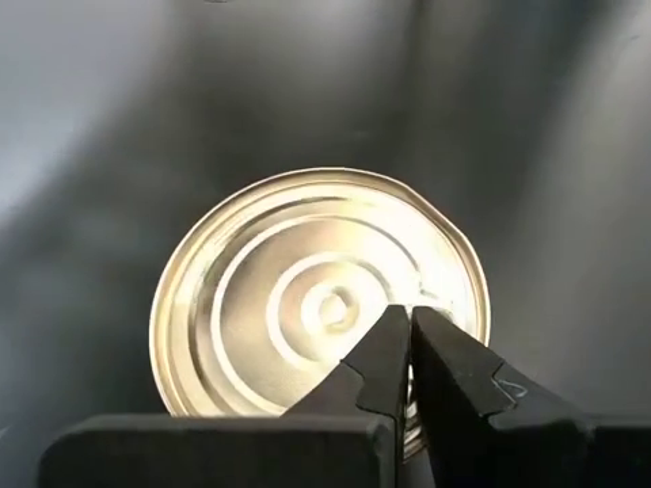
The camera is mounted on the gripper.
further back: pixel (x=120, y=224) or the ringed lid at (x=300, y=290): Pixel (x=120, y=224)
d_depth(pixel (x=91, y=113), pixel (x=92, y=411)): 67 mm
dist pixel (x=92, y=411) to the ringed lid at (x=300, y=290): 78 mm
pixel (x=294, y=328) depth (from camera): 125 mm
